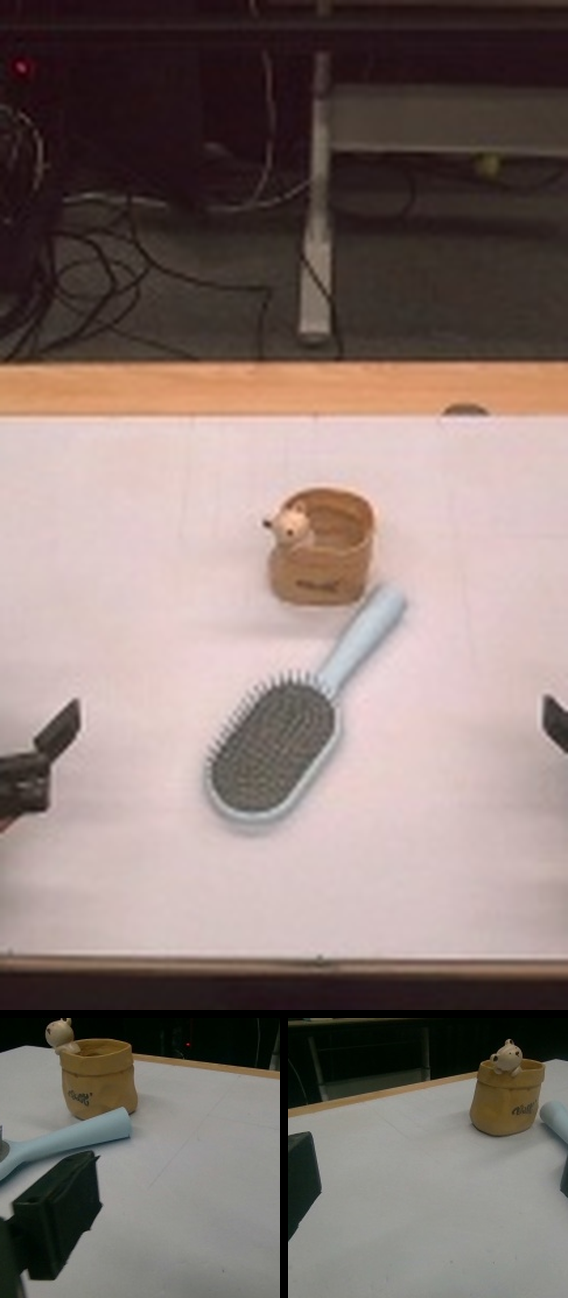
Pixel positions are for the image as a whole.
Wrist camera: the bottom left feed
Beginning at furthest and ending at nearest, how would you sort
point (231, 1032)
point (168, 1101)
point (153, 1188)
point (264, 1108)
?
point (231, 1032) > point (168, 1101) > point (264, 1108) > point (153, 1188)

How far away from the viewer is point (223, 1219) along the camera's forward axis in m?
0.170

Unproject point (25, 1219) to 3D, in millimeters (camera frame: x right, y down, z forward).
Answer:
(-28, 15, 66)

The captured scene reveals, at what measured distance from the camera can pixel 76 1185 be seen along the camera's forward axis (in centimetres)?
8.0

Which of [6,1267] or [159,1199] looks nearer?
[6,1267]

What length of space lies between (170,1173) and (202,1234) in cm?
6.6

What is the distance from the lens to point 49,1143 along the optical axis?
0.246 m

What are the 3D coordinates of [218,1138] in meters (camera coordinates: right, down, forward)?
(0.080, -0.019, 0.248)

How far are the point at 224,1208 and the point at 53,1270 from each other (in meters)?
0.136

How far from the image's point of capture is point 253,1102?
304 mm

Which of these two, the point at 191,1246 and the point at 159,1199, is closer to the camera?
the point at 191,1246

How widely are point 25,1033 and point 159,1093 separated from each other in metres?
1.276

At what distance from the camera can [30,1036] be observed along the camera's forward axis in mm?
1379

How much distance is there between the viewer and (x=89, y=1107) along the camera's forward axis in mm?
280

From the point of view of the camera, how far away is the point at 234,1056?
1.503 metres

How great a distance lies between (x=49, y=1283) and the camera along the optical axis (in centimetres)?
15.3

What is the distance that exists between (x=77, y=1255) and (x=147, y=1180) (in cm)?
7.8
